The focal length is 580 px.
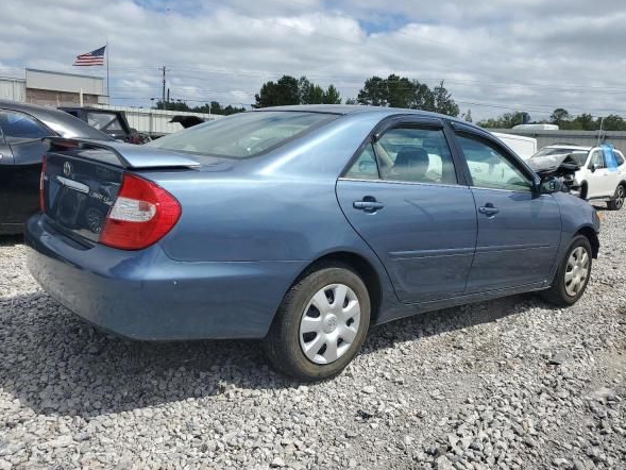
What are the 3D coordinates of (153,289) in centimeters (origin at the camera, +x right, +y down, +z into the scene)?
(-71, 24, 259)

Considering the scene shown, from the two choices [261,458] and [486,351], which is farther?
[486,351]

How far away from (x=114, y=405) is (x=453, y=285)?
2226 mm

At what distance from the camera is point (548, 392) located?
337 cm

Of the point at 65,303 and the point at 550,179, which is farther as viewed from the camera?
the point at 550,179

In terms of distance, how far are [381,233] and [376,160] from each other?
456mm

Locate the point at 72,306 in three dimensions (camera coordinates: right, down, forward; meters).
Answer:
(-1.18, 0.35, 2.88)

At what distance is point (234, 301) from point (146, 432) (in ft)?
2.36

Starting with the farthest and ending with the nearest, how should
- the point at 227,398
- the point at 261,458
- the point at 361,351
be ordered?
the point at 361,351 → the point at 227,398 → the point at 261,458

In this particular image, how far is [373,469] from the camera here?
2558 millimetres

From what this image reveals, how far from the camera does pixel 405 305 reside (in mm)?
3631

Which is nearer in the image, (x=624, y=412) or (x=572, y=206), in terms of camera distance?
(x=624, y=412)

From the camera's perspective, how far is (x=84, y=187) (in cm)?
296

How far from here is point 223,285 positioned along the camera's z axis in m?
2.75

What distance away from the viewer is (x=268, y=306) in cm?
292

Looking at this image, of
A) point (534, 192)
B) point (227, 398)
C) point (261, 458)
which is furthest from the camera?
point (534, 192)

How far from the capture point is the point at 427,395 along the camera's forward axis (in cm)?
327

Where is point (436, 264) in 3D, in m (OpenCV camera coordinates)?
(0.78, 0.19, 3.68)

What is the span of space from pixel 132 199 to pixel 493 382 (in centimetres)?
232

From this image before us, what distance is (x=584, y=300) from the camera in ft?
17.8

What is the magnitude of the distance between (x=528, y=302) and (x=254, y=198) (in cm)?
332

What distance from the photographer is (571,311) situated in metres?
5.05

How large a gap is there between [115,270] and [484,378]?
2.26 meters
